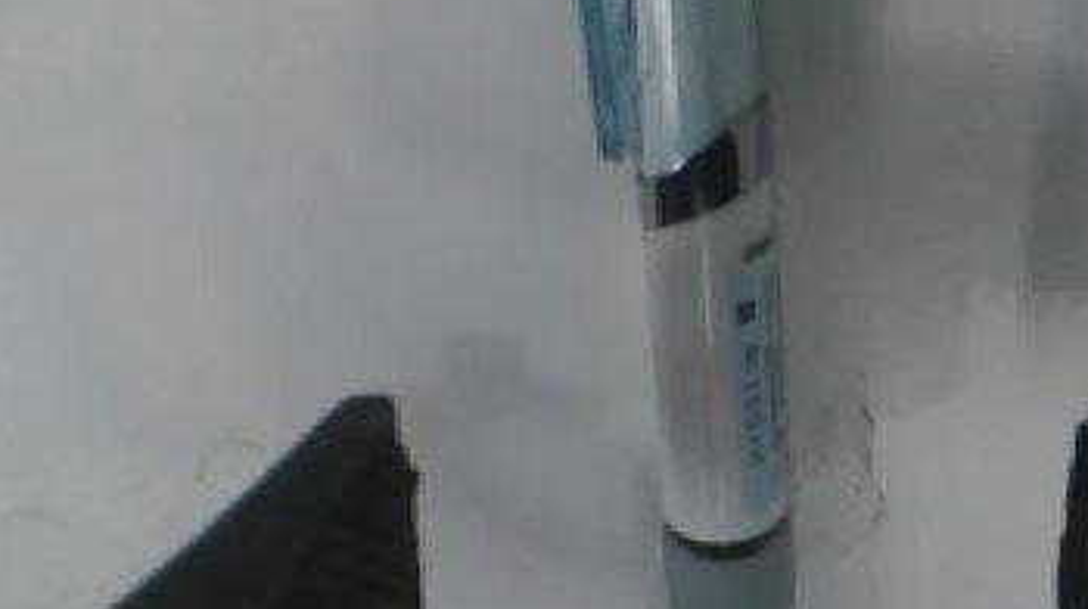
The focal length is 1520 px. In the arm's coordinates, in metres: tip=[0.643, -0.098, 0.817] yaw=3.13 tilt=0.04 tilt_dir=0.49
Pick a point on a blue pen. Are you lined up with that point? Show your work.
Blue pen: at (694, 178)
Going straight down, the gripper lands at: (733, 342)
Offset right in the picture ≈ -0.004 m
Offset up in the picture ≈ 0.016 m
Picture right, in the arm's axes = (cos(yaw), sin(yaw)) = (cos(3.13), sin(3.13)) = (-1.000, 0.012)
Picture up, in the arm's axes = (-sin(yaw), cos(yaw)) = (-0.012, -1.000)
Move = offset right × picture right + offset up × picture up = -0.004 × (-1.000, 0.012) + 0.016 × (-0.012, -1.000) = (0.004, -0.016) m
Target = tip + move = (0.643, -0.098) + (0.004, -0.016) = (0.647, -0.114) m
Distance to move = √(0.004² + (-0.016)²) = 0.016 m
Lined up (within 0.02 m)? 0.016 < 0.02, so yes
